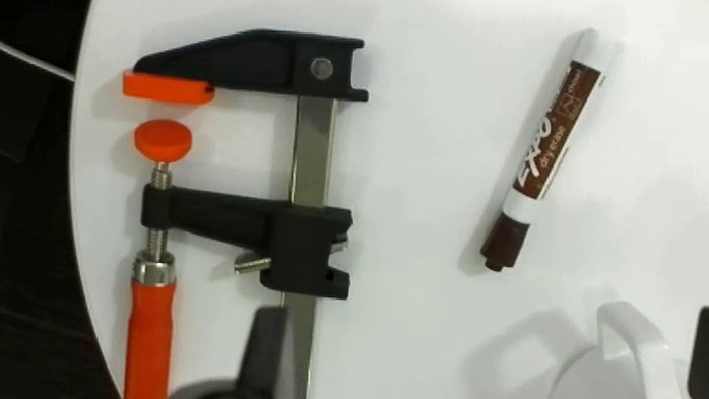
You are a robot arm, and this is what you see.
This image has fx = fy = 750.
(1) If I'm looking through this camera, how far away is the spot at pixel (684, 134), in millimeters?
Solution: I'd say 361 mm.
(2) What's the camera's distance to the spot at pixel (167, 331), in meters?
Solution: Approximately 0.366 m.
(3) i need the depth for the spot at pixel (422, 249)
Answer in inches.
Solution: Looks like 14.6 in.
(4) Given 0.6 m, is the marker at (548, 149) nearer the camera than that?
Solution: Yes.
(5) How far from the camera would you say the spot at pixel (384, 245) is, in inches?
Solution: About 14.5 in.
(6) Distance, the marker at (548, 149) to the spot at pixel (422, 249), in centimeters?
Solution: Best guess: 7.8 cm.
